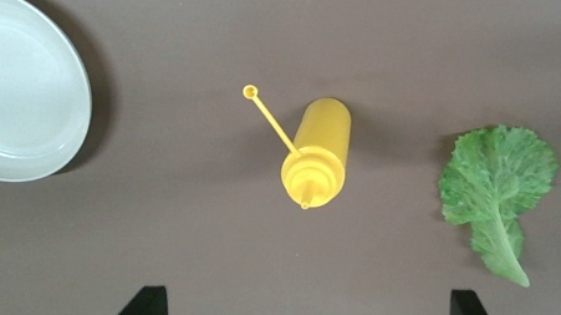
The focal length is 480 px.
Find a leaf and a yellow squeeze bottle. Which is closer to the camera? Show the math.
Leaf: at (498, 173), depth ≈ 47.7 cm
Yellow squeeze bottle: at (312, 169), depth ≈ 34.1 cm
Comparison: 34.1 < 47.7
Closer: yellow squeeze bottle
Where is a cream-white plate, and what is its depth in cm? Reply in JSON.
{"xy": [16, 89], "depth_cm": 48.7}
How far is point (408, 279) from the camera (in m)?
0.542
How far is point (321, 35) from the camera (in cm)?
45.9
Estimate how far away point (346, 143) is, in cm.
40.9
